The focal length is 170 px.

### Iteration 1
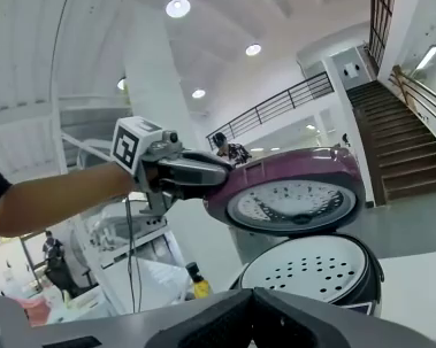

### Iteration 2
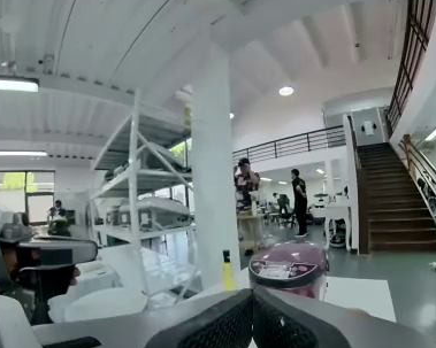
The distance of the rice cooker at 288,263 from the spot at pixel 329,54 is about 7.8 metres.
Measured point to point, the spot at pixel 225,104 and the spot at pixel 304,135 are 6.2 metres apart.
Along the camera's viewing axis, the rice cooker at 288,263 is 0.4 metres out.
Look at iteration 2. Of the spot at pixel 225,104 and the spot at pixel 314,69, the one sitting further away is the spot at pixel 314,69.
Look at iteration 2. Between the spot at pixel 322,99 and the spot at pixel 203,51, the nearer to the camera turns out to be the spot at pixel 203,51.
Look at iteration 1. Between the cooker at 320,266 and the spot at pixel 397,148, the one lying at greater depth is the spot at pixel 397,148.
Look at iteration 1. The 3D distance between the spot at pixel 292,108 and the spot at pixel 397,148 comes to 4.5 metres.
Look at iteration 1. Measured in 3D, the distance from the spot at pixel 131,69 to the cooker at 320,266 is 1.4 metres.
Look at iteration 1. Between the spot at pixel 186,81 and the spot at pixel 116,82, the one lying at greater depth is the spot at pixel 186,81.
